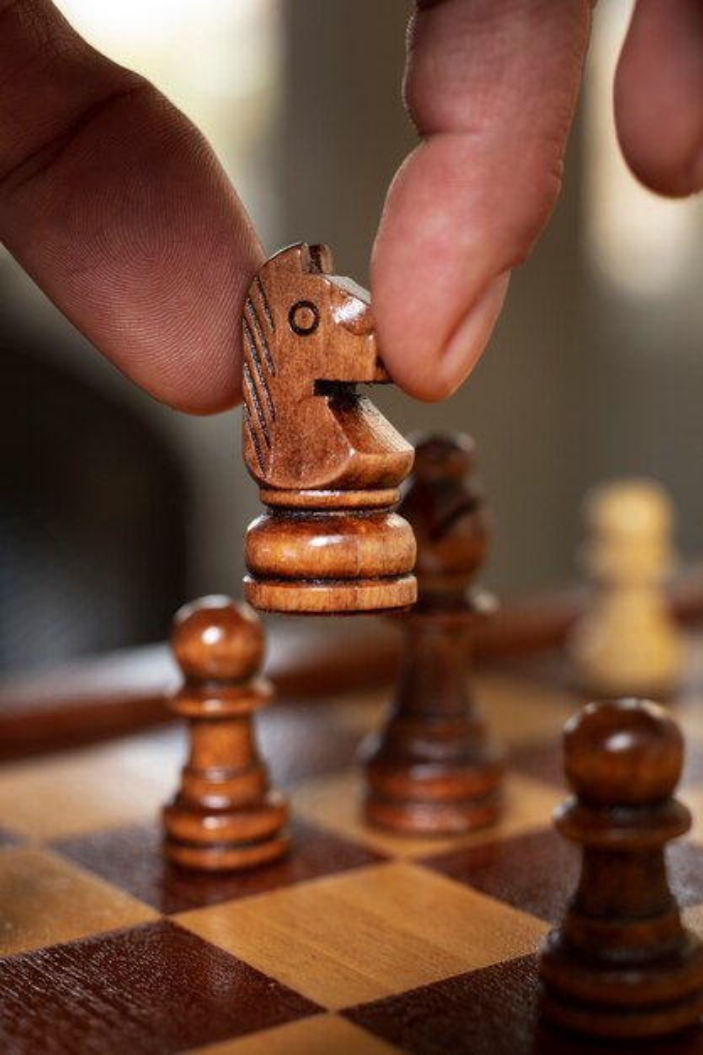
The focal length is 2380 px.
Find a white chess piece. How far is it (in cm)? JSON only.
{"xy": [627, 594], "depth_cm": 39.5}
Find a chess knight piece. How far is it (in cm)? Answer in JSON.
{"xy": [321, 445], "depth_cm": 24.9}
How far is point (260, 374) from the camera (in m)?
0.255
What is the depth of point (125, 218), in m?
0.264
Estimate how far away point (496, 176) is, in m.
0.236
